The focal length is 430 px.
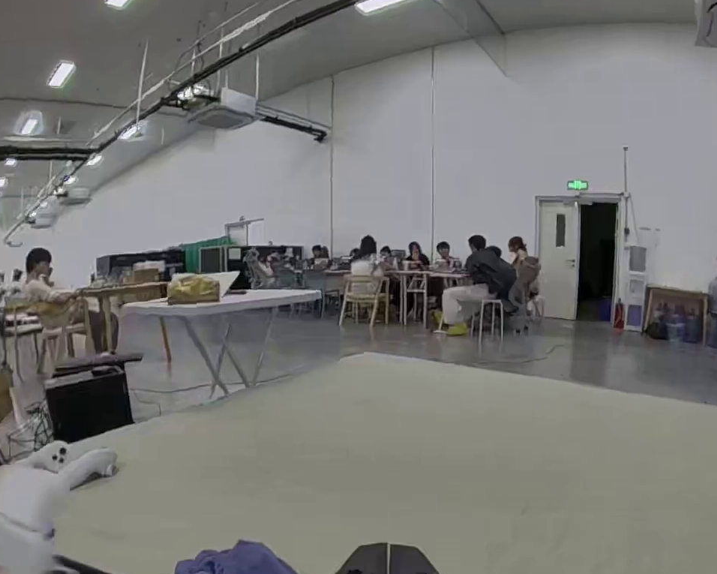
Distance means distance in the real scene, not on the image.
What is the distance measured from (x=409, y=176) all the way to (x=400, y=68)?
7.671 ft

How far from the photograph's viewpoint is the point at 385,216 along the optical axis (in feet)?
27.77

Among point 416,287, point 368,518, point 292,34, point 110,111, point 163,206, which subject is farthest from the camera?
point 163,206

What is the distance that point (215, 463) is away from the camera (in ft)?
2.31

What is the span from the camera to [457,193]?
761.0 centimetres

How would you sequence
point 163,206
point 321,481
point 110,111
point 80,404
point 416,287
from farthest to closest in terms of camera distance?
1. point 163,206
2. point 110,111
3. point 416,287
4. point 80,404
5. point 321,481

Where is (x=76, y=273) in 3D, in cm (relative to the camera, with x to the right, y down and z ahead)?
(-709.7, -65.8, 944.1)

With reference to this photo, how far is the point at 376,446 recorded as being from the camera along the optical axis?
77.4 centimetres

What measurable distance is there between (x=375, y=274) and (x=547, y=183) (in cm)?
350.9

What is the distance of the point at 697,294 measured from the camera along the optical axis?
16.111 feet

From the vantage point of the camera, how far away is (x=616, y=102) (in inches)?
231.06

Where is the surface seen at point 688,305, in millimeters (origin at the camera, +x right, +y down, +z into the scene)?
(4750, 39, 5005)

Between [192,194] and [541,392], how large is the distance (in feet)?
34.66

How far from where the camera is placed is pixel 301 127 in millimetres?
8721

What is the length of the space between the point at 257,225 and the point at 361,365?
9603 mm

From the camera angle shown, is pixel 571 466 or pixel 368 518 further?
pixel 571 466

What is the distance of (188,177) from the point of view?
33.317 ft

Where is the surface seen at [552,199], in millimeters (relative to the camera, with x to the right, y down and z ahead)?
(3194, -1569, 6676)

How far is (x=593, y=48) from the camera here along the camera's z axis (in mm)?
5969

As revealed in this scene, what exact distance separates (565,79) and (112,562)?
317.56 inches

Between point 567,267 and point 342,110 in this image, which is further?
point 342,110

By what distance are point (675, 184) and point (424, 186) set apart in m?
4.44

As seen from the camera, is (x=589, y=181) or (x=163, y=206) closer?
(x=589, y=181)
